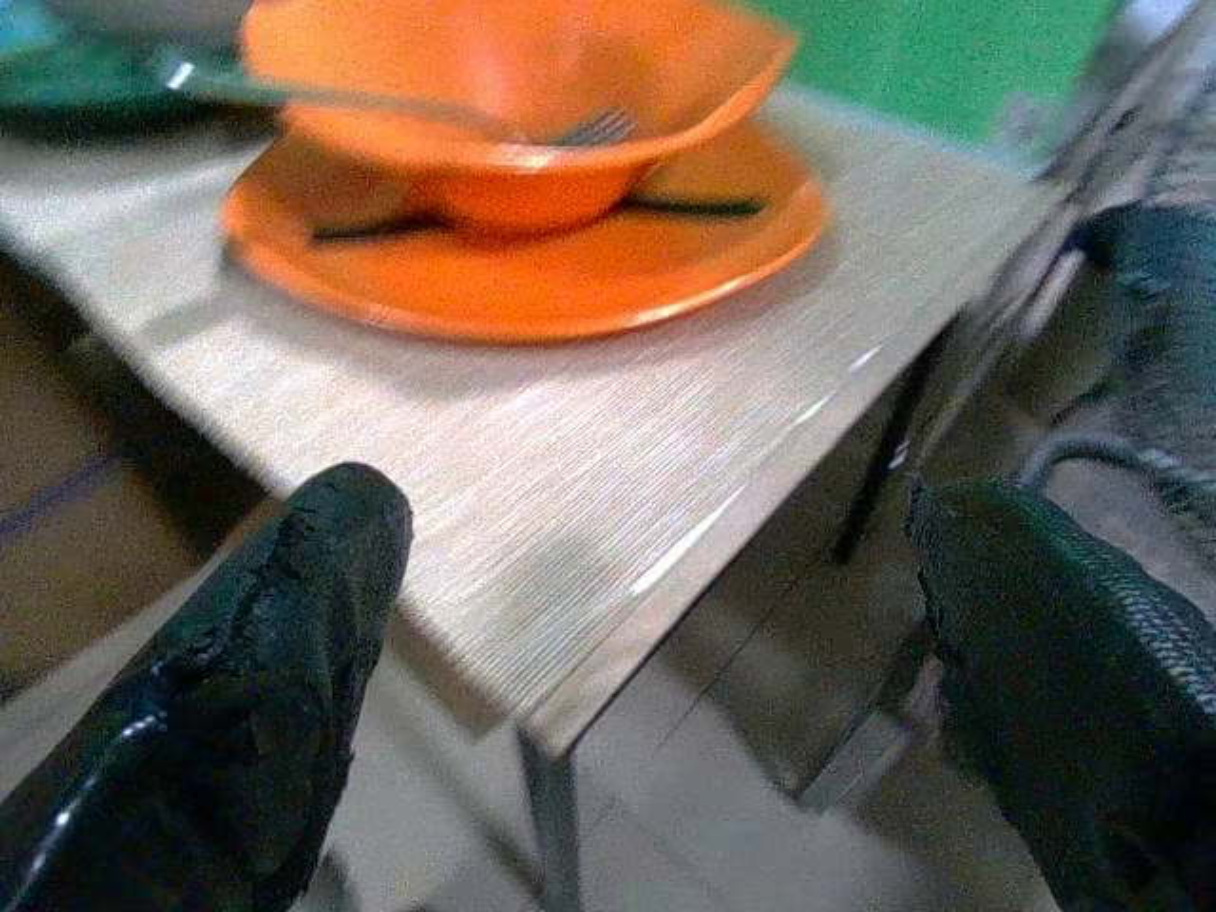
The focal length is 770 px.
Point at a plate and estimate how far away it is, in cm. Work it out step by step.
Position in the image: (631, 270)
Edges: (233, 244), (824, 227)
Span in pixels = √((824 − 233)² + (244 − 227)²) = 591 px
True span ≈ 20.8 cm
Distance from the camera = focal length × true span ÷ span in pixels = 770 × 20.8 ÷ 591 = 27.1 cm
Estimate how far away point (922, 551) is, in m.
0.099
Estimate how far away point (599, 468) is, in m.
0.224
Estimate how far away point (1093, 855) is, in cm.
6.7
